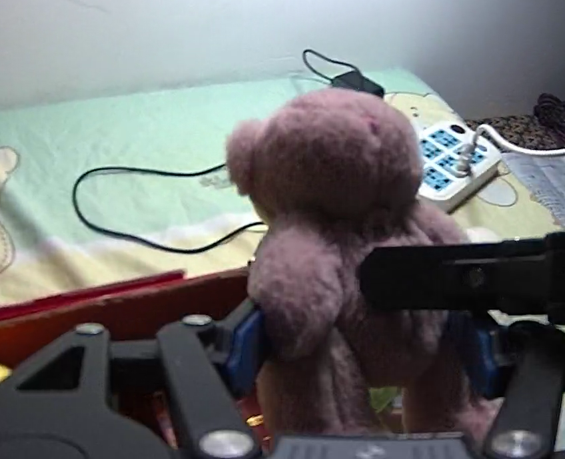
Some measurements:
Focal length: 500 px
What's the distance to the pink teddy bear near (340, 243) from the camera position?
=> About 0.147 m.
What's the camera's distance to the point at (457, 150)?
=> Estimated at 0.587 m.
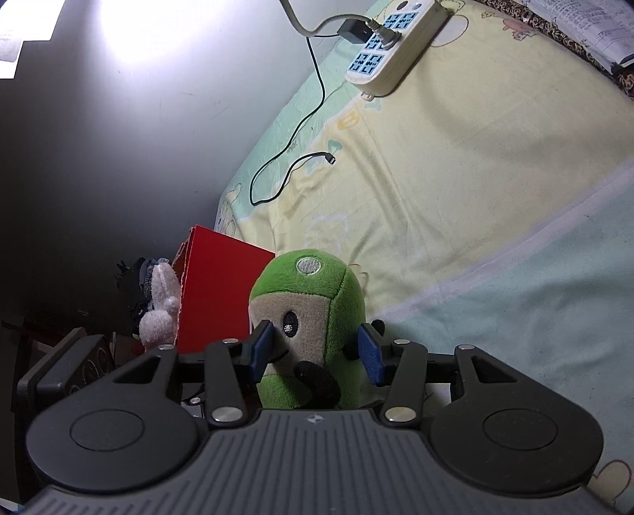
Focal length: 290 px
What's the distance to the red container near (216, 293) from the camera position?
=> About 0.326 m.
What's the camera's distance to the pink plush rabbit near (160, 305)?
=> Estimated at 0.330 m.
